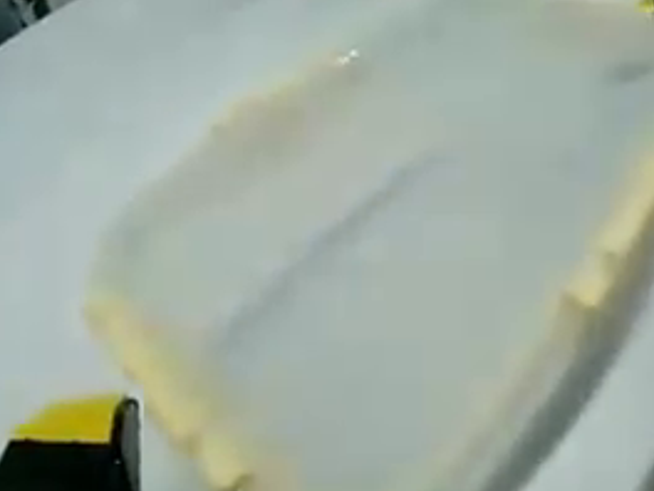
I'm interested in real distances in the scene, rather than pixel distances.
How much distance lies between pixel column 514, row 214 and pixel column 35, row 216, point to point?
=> about 27.5 cm
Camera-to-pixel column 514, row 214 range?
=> about 19.3 cm
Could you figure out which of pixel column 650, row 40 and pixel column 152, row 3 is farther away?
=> pixel column 152, row 3
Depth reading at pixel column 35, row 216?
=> about 29.3 cm
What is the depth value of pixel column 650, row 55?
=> about 23.7 cm
